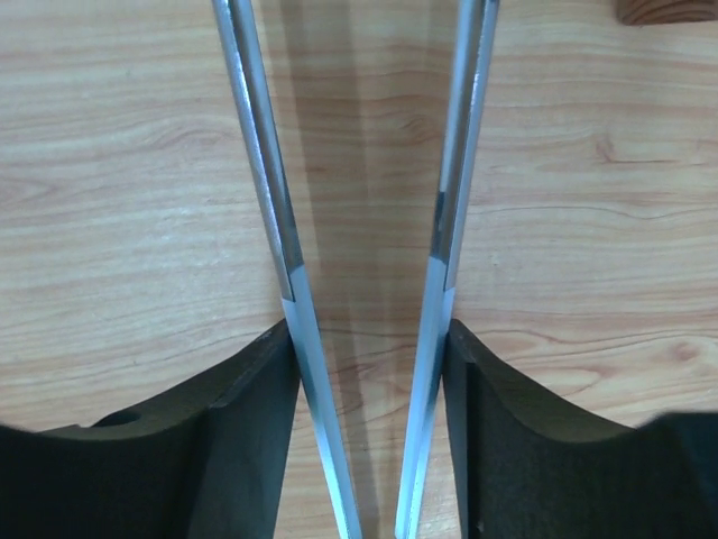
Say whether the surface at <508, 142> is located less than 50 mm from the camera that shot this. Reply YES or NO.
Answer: NO
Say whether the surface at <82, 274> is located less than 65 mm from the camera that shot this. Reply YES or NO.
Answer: NO
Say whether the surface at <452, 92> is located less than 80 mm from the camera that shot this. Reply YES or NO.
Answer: NO
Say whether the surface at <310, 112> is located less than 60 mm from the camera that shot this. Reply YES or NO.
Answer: NO
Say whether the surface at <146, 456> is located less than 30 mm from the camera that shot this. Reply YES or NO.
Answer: NO
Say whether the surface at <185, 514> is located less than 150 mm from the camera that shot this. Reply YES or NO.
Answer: YES
